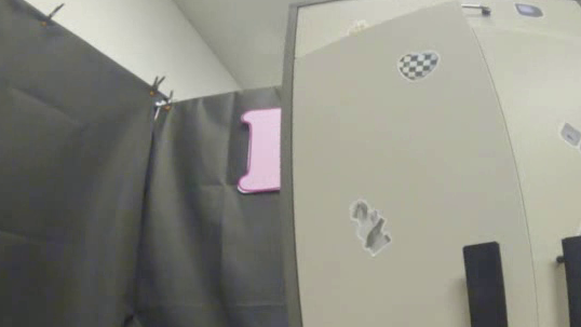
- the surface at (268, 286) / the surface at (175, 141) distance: 64.0 centimeters.
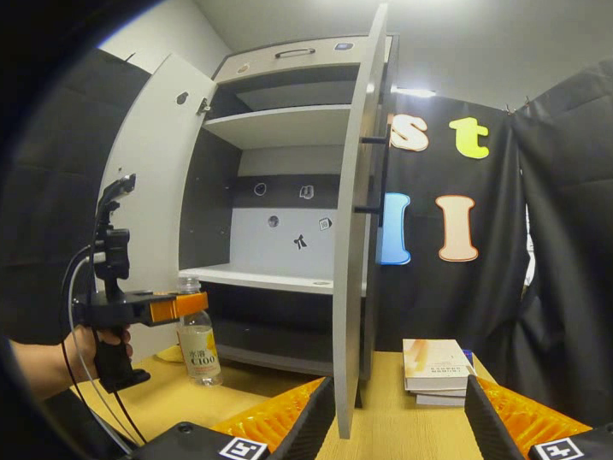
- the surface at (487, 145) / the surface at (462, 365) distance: 107.9 centimeters.
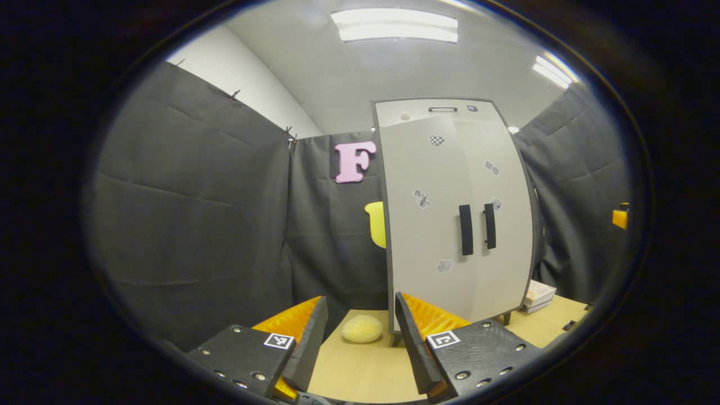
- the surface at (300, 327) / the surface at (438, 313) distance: 8.8 centimeters.
